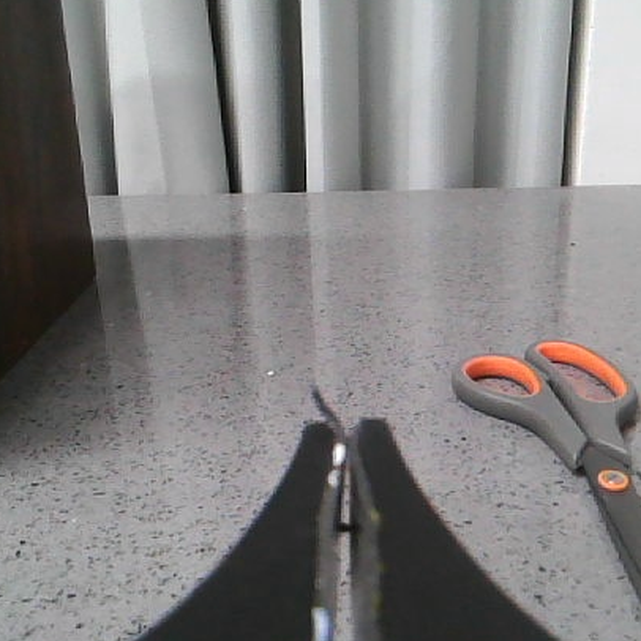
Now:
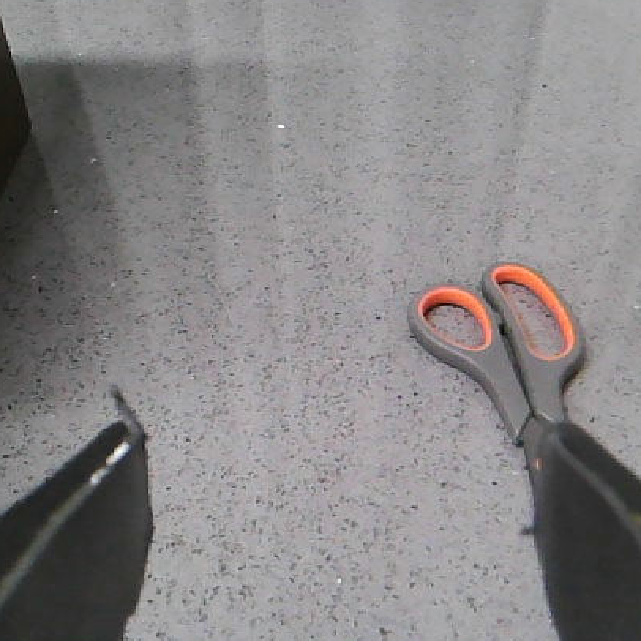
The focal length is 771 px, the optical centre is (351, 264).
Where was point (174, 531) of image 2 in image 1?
[204, 539]
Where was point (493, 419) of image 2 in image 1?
[549, 456]
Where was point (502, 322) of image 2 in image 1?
[550, 379]
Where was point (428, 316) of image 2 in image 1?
[472, 379]
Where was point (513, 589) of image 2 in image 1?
[587, 588]
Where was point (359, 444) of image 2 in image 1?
hidden
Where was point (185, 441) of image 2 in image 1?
[221, 472]
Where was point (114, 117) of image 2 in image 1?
[172, 269]
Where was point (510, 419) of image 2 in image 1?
[566, 446]
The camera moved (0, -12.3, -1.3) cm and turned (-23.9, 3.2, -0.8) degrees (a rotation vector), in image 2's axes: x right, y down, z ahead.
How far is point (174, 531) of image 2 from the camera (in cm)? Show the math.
Match in image 1: (204, 539)
Lens distortion: small
Without the rotation = (204, 539) rotated by (23.9, -3.2, 0.8) degrees = (166, 205)
Disparity in y = 205 - 531 = -326 px
Pixels from centre = 205 - 264 = -59 px
Depth = (focal length * move down - pixels from centre * move ahead) / disparity = (771 * (-12.3) - (-59) * (-1.3)) / (-326) = (-9483.3 - 76.7) / (-326) = -9560 / (-326) = 29.3 cm
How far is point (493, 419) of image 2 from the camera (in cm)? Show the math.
Match in image 1: (549, 456)
Lens distortion: small
Without the rotation = (549, 456) rotated by (23.9, -3.2, 0.8) degrees = (500, 131)
Disparity in y = 131 - 419 = -288 px
Pixels from centre = 131 - 264 = -133 px
Depth = (focal length * move down - pixels from centre * move ahead) / disparity = (771 * (-12.3) - (-133) * (-1.3)) / (-288) = (-9483.3 - 172.9) / (-288) = -9656.2 / (-288) = 33.5 cm
